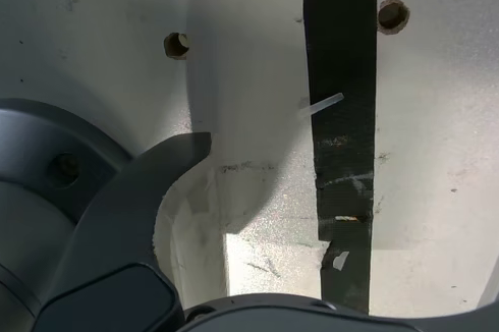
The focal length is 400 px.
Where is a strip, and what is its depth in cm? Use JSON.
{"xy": [341, 144], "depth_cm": 13.9}
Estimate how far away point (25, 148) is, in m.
0.149
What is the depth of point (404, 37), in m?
0.116
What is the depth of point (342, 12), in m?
0.116
